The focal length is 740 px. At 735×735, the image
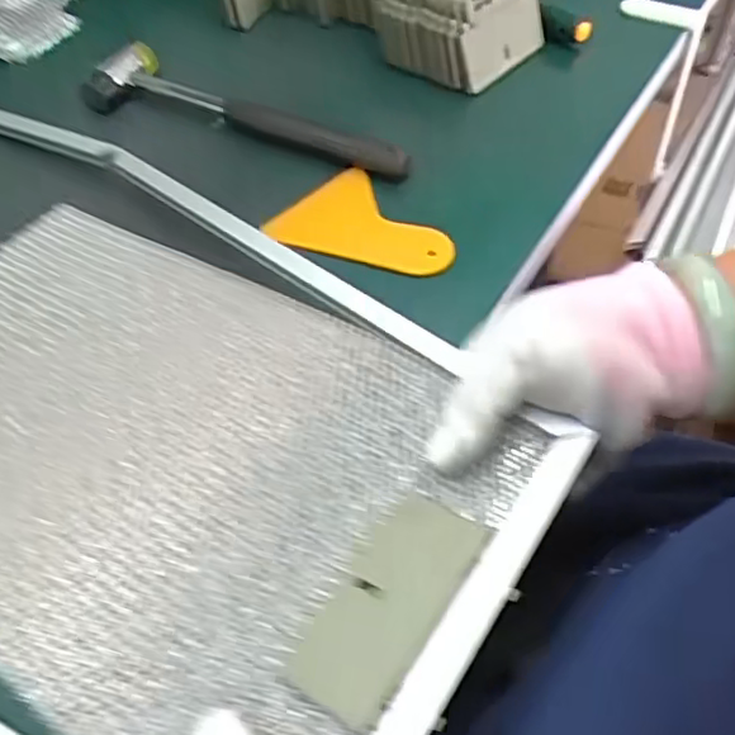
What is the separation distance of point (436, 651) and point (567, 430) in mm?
104

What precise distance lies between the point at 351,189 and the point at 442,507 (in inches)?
8.83

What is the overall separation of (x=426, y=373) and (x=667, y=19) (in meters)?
0.407

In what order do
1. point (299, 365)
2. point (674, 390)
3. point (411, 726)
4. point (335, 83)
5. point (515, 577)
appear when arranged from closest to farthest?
point (411, 726) → point (515, 577) → point (674, 390) → point (299, 365) → point (335, 83)

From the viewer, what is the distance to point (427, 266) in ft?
1.355

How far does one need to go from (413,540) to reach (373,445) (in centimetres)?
5.0

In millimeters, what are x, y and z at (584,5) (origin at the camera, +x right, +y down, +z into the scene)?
(188, -314, 644)

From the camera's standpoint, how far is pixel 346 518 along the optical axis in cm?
30.3

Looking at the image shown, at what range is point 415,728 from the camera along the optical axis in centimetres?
24.5

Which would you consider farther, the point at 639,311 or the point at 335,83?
the point at 335,83

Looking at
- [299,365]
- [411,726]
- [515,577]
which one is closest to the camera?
[411,726]

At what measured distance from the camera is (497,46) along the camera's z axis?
51.7 centimetres

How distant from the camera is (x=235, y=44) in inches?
24.01

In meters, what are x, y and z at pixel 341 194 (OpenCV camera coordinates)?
(-0.015, -0.102, 0.439)

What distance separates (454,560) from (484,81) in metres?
0.371

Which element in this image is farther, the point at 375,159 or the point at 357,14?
the point at 357,14

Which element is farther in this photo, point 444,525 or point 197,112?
point 197,112

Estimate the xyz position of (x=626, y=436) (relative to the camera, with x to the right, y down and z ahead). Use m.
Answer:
(0.108, 0.029, 0.309)

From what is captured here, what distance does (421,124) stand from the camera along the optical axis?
1.785 ft

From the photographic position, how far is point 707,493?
375 millimetres

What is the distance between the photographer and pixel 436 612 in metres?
0.269

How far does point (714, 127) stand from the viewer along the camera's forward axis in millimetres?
663

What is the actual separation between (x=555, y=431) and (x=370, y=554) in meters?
0.091
